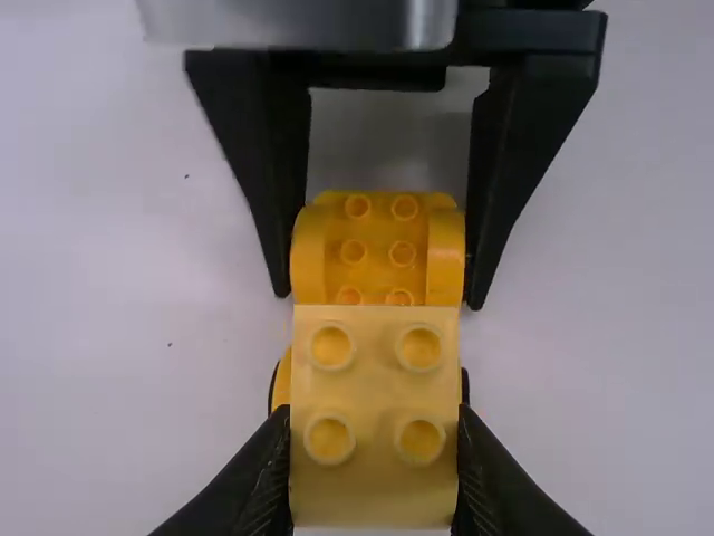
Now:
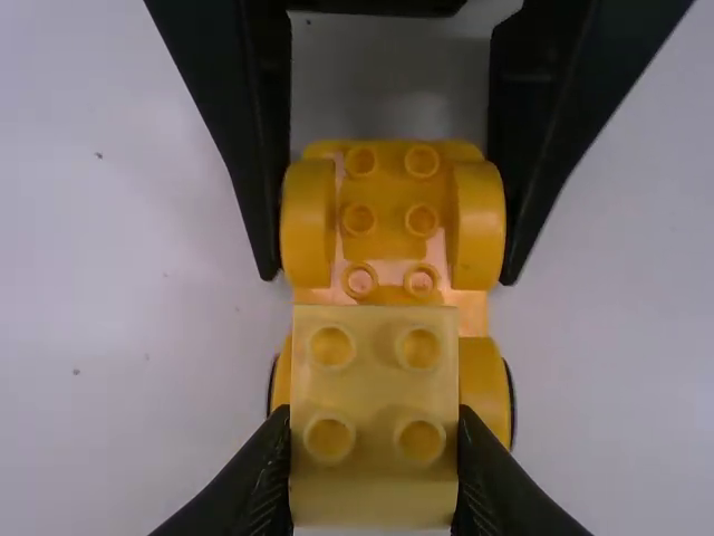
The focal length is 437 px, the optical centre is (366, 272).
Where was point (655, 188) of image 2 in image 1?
[637, 180]
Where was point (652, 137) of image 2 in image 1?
[631, 141]
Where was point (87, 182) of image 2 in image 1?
[177, 198]
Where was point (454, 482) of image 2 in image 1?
on the gripper
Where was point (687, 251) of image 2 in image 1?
[669, 230]
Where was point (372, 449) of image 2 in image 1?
moved
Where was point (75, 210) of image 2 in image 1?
[168, 220]
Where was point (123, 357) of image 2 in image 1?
[205, 333]
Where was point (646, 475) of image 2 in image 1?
[649, 418]
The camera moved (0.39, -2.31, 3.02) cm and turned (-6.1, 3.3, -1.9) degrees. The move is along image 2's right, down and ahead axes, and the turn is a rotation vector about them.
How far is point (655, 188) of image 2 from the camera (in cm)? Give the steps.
Match in image 1: (637, 180)
Lens distortion: small
Corrected for the turn = (637, 180) rotated by (6.1, -3.3, 1.9) degrees = (614, 143)
Parallax in y = 143 − 188 = -45 px
Pixels from centre = 143 − 272 = -129 px
Depth = (focal length × move down − pixels from centre × move ahead) / parallax = (437 × (-2.31) − (-129) × 3.02) / (-45) = (-1009.47 − (-389.58)) / (-45) = -619.89 / (-45) = 13.8 cm
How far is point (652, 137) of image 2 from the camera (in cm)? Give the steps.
Match in image 1: (631, 141)
Lens distortion: small
Corrected for the turn = (631, 141) rotated by (6.1, -3.3, 1.9) degrees = (612, 102)
Parallax in x = 612 − 652 = -40 px
Pixels from centre = 612 − 366 = 246 px
Depth = (focal length × move right − pixels from centre × move ahead) / parallax = (437 × 0.39 − 246 × 3.02) / (-40) = (170.43 − 742.92) / (-40) = -572.49 / (-40) = 14.3 cm
